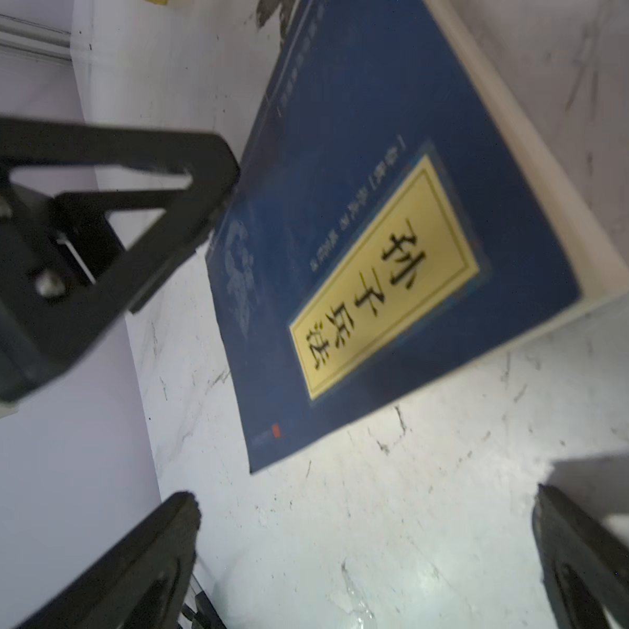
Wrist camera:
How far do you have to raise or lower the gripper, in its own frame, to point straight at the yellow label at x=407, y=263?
Go 5 centimetres up.
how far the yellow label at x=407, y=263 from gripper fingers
Around 6 centimetres, I'd say.
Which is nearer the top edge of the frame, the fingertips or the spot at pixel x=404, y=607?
The fingertips are nearer the top of the frame than the spot at pixel x=404, y=607.
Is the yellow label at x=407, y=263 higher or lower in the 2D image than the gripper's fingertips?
The yellow label at x=407, y=263 is higher in the 2D image.
